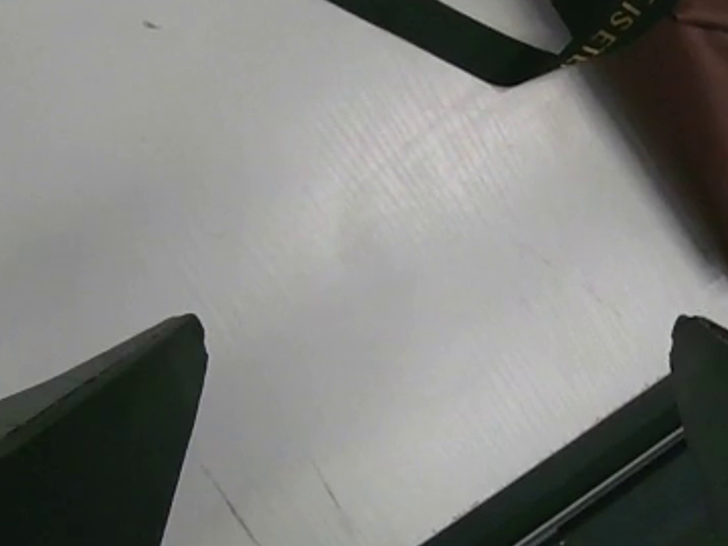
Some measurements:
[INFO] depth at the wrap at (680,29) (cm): 32
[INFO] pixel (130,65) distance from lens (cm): 36
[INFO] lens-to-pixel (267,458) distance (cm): 38
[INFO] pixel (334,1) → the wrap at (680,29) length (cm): 15
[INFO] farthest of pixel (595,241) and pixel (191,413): pixel (595,241)
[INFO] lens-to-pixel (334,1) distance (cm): 36
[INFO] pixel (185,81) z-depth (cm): 36
